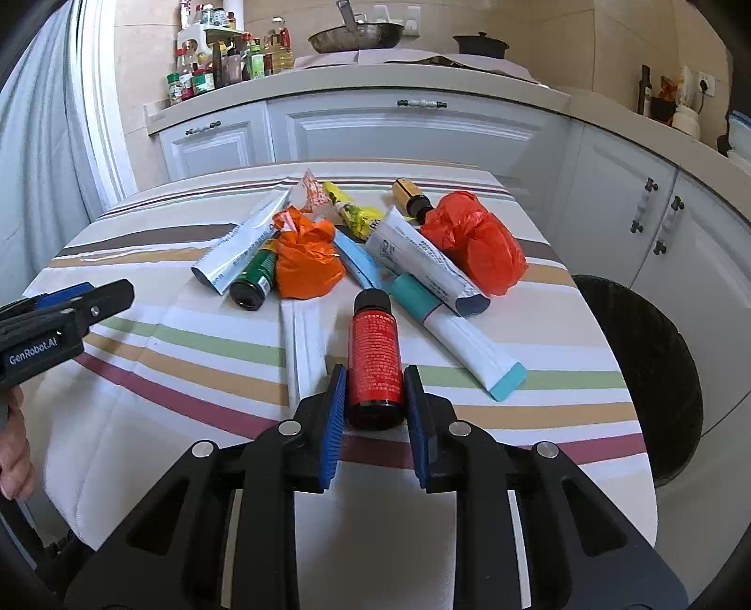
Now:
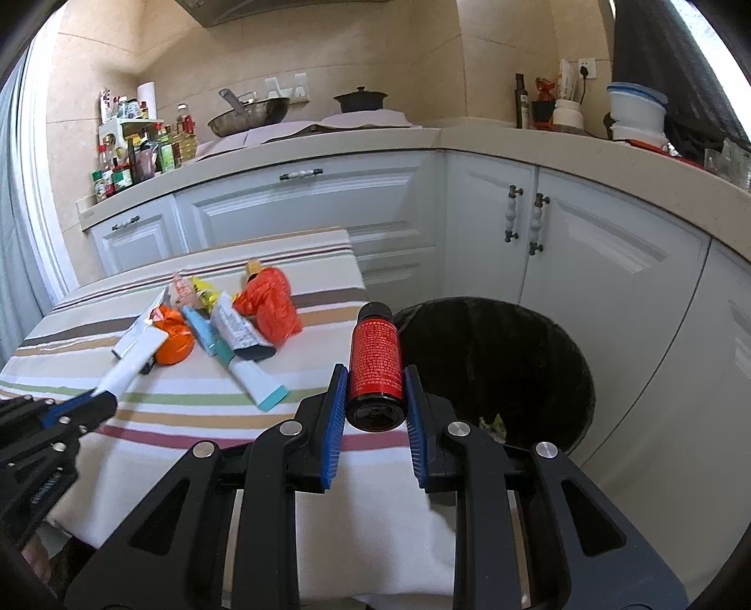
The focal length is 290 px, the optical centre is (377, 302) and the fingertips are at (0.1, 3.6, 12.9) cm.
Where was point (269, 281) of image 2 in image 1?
[480, 209]
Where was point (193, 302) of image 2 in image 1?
[328, 215]
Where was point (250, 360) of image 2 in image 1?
[460, 315]
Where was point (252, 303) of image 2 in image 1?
[455, 234]
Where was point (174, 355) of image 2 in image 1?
[318, 286]
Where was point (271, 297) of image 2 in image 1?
[493, 232]
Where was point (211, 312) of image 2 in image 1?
[373, 234]
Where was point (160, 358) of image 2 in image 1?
[285, 288]
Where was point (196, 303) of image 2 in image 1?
[334, 217]
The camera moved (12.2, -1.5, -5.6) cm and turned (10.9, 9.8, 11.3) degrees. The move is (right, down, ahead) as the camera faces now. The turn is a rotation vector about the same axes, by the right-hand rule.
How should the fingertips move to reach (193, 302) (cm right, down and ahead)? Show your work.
In image 1: (328, 215)
Lens distortion: too large to triangulate
Depth by eye ≈ 28.8 cm
Right of the camera ≈ -21.4 cm
Down from the camera ≈ 0.0 cm
Offset = (right, down, depth) − fingertips = (-21.4, 0.0, 28.8) − (0.1, 3.6, 12.9) = (-21.5, -3.6, 15.9) cm
Between the fingers? no
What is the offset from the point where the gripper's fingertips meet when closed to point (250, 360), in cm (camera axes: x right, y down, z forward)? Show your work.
In image 1: (460, 315)
Lens distortion: too large to triangulate
Depth by eye ≈ 21.0 cm
Right of the camera ≈ -10.0 cm
Down from the camera ≈ 4.5 cm
Offset = (right, down, depth) − fingertips = (-10.0, 4.5, 21.0) − (0.1, 3.6, 12.9) = (-10.1, 0.9, 8.1) cm
Between the fingers? no
